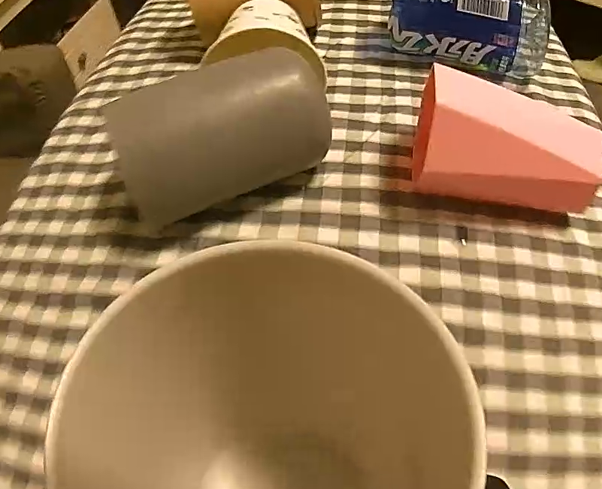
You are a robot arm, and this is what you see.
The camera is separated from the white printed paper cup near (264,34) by 22.8 cm.
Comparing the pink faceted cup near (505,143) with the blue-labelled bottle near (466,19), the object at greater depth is the blue-labelled bottle.
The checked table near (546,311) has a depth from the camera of 20.3 cm.
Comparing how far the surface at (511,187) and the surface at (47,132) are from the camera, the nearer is the surface at (511,187).
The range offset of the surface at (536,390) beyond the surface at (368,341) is 8.0 cm.
